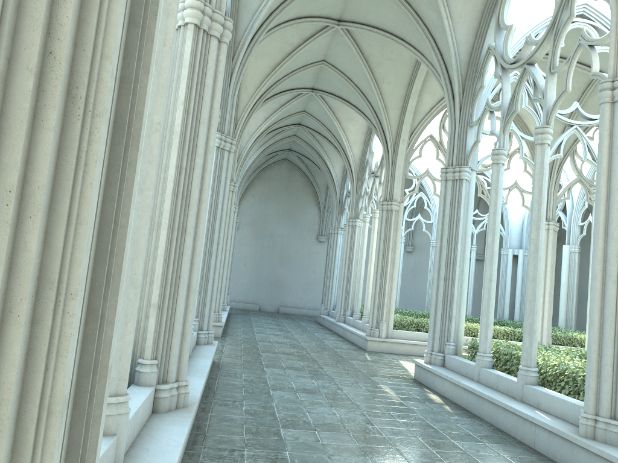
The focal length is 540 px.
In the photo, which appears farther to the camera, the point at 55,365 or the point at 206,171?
the point at 206,171

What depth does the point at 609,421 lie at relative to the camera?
5.20m

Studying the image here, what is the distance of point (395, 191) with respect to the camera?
14.6 m

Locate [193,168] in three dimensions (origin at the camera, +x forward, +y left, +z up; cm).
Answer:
(493, 107, 58)

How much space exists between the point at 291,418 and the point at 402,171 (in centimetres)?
969

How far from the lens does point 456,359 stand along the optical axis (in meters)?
9.15

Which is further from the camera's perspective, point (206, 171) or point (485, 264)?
point (485, 264)

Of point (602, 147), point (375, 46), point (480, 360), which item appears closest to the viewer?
point (602, 147)

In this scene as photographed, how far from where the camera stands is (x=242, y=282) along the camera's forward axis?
26.6 m

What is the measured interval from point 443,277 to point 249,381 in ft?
13.4

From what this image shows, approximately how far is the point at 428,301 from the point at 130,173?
22778 mm

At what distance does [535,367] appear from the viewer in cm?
707

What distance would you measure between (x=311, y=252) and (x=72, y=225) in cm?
2605

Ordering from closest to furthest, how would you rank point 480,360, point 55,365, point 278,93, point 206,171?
point 55,365 < point 206,171 < point 480,360 < point 278,93

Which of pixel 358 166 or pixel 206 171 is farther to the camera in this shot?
pixel 358 166

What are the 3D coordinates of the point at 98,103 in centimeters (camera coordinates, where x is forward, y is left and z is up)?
(122, 48, 29)

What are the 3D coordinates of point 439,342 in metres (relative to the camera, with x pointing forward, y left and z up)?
(9.82, -2.39, -2.04)

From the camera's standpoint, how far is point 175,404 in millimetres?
4784

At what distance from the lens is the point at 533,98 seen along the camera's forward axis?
7.82 metres

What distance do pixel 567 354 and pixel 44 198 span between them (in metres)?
9.67

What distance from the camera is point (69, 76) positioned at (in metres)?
1.19

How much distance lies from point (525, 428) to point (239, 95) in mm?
10662

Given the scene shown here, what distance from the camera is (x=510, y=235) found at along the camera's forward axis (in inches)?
958
